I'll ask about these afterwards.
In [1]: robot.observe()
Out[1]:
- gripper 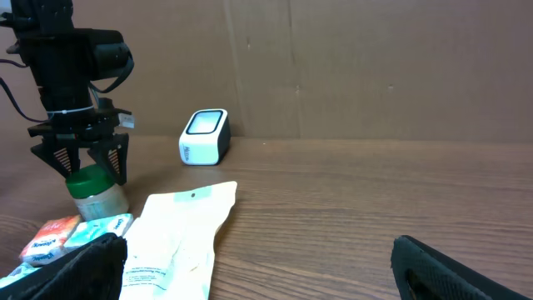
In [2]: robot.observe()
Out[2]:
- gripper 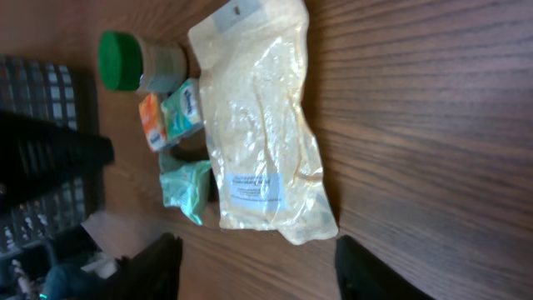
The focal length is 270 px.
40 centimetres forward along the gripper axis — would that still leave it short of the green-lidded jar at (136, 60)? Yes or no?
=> no
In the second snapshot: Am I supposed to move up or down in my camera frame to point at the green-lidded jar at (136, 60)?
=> up
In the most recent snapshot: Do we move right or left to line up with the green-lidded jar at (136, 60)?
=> left
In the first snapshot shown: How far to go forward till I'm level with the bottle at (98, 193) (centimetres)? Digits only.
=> 26.4
